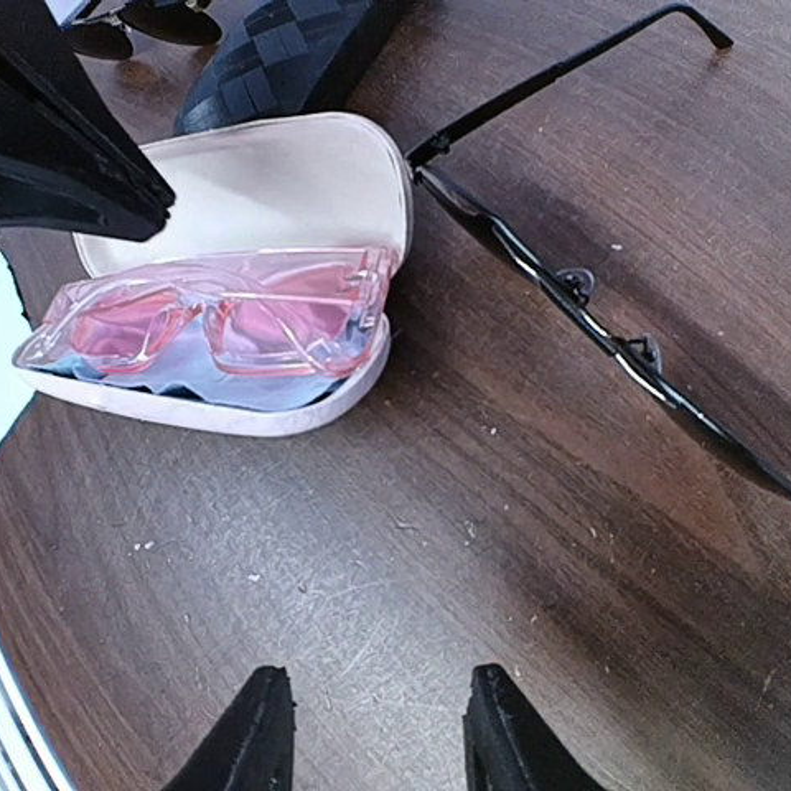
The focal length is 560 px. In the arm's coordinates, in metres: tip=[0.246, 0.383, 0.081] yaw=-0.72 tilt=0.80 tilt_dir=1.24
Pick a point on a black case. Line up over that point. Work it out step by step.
Black case: pixel (297, 56)
Where the gripper would land: (463, 641)
Offset right in the image ≈ -0.039 m
Offset up in the image ≈ 0.209 m
Image right, in the arm's axes = (cos(yaw), sin(yaw)) = (cos(-0.72), sin(-0.72)) = (0.752, -0.659)
Image up, in the arm's axes = (-sin(yaw), cos(yaw)) = (0.659, 0.752)
Move = offset right × image right + offset up × image up = -0.039 × (0.752, -0.659) + 0.209 × (0.659, 0.752) = (0.108, 0.183) m
New position = tip + move = (0.246, 0.383) + (0.108, 0.183) = (0.354, 0.566) m
Distance to move = √(0.108² + 0.183²) = 0.212 m
Lined up before the move (within 0.02 m)? 0.212 ≥ 0.02, so no
